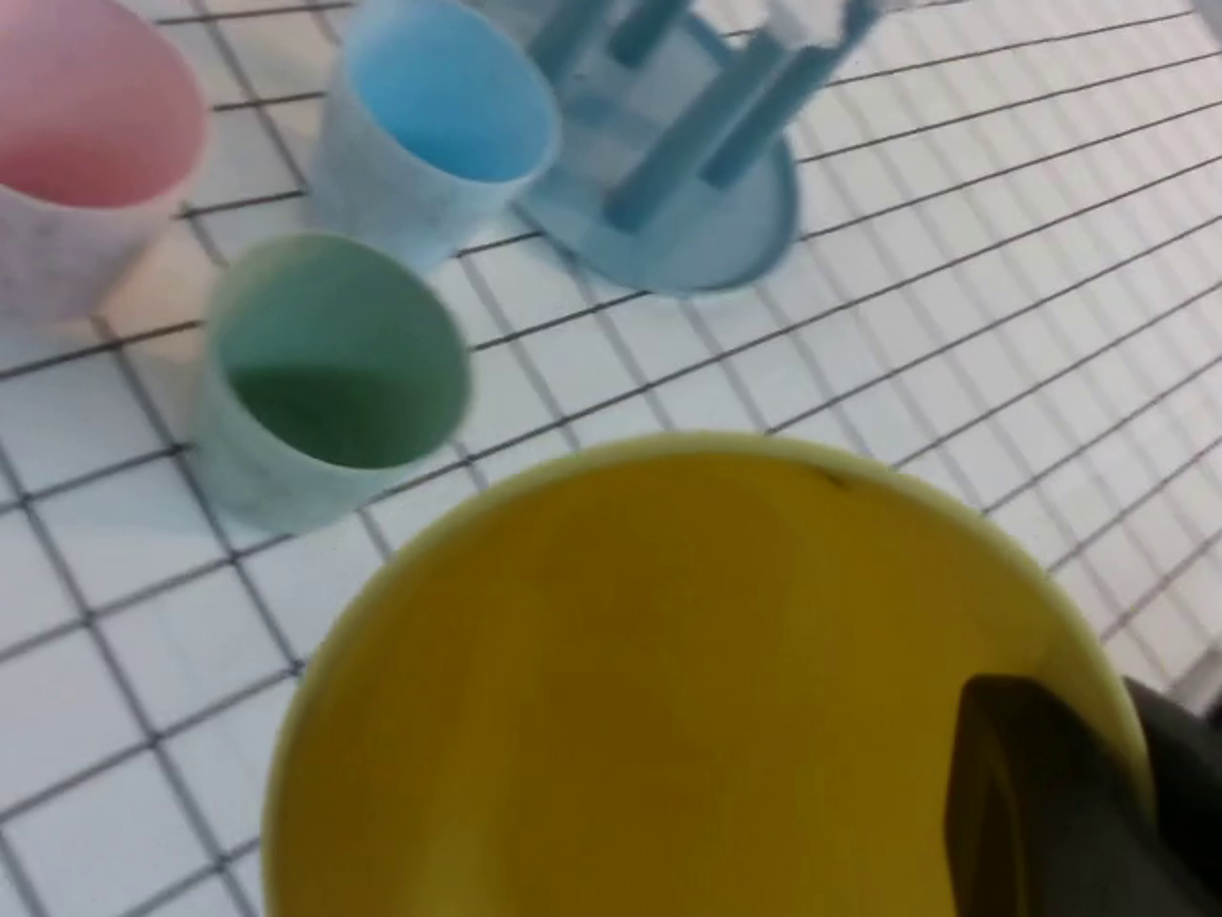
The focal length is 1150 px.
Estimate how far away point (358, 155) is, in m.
0.40
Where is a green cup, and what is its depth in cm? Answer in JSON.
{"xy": [337, 371], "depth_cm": 39.1}
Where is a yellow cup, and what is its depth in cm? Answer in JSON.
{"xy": [652, 686], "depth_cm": 16.1}
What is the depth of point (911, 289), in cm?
61.6
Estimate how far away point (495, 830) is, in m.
0.16
